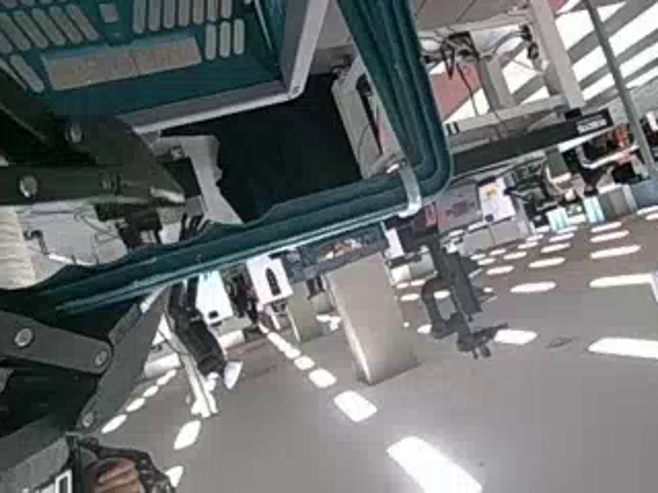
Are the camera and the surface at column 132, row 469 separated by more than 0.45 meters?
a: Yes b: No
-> a
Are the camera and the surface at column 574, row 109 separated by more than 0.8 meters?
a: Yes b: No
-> a
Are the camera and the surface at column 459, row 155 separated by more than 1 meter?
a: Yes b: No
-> a
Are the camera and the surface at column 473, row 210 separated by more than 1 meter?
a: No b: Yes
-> b
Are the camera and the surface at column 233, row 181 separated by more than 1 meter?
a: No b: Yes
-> b
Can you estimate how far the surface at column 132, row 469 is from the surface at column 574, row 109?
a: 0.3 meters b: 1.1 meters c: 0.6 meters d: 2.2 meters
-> d
